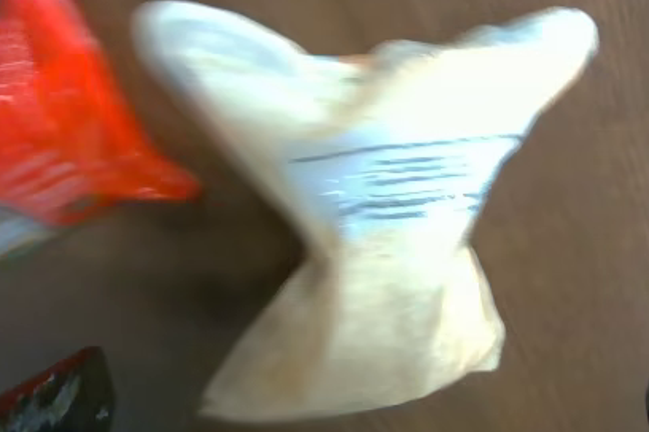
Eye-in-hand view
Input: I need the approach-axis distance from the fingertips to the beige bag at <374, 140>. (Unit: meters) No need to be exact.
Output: 0.06 m
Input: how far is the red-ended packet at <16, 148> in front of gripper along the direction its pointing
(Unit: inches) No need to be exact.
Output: 4 in
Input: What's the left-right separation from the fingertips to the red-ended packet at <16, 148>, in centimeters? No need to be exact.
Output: left by 13 cm
